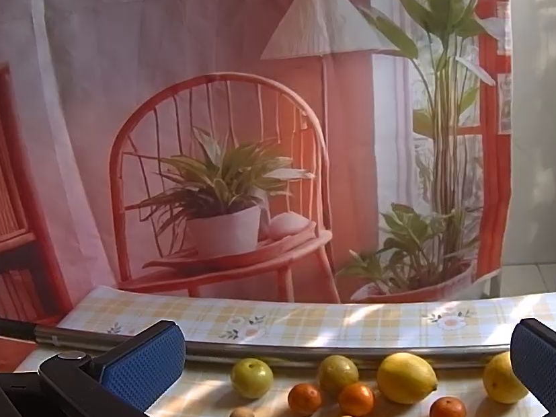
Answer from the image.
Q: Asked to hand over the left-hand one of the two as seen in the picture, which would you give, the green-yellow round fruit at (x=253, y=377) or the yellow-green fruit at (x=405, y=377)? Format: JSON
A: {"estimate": "the green-yellow round fruit"}
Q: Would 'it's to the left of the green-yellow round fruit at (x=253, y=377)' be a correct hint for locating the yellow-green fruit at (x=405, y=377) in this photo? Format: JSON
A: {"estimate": "no"}
